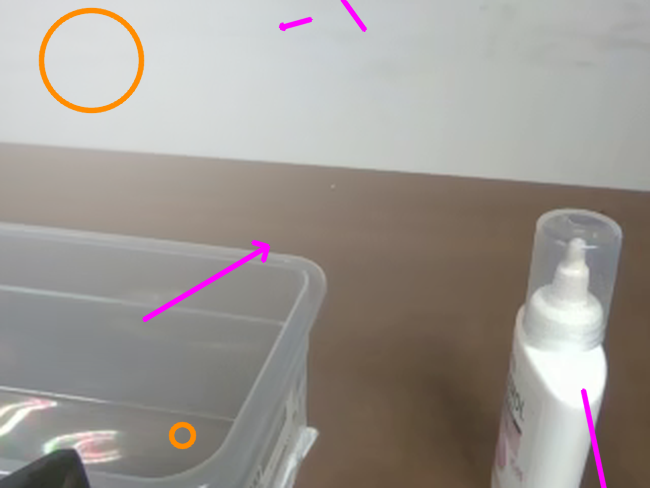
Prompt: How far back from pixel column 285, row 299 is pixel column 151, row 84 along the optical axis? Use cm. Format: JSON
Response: {"estimate_cm": 35.1}

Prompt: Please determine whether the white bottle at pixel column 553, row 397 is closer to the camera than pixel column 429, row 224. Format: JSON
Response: {"estimate": true}

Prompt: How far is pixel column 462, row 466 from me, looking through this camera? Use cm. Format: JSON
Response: {"estimate_cm": 31.3}

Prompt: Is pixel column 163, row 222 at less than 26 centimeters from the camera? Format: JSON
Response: {"estimate": false}

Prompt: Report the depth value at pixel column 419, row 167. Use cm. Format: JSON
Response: {"estimate_cm": 62.8}

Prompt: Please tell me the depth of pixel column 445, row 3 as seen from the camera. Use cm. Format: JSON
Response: {"estimate_cm": 54.8}

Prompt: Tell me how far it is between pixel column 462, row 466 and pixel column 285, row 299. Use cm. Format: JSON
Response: {"estimate_cm": 11.9}

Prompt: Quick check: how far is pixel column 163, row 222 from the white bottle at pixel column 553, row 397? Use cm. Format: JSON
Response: {"estimate_cm": 38.8}

